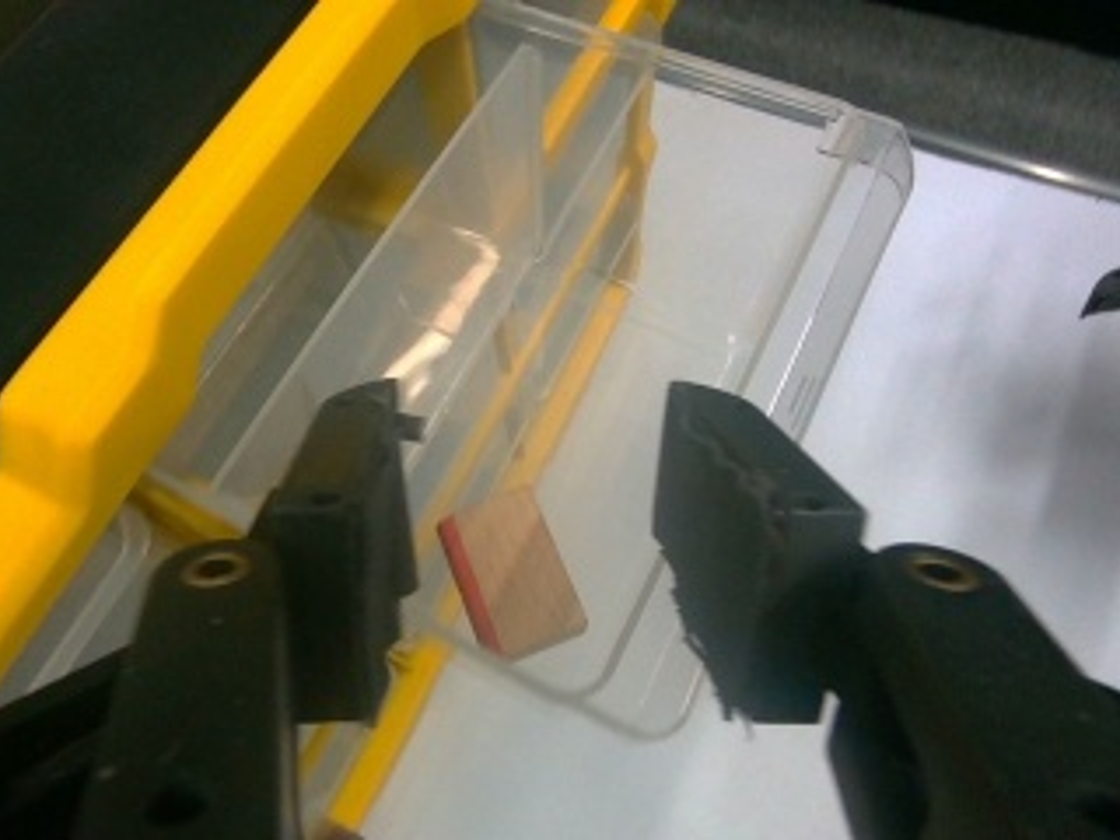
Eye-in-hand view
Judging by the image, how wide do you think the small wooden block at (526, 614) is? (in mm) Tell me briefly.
About 25 mm, judging by the image.

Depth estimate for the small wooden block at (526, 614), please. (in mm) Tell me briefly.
About 174 mm.

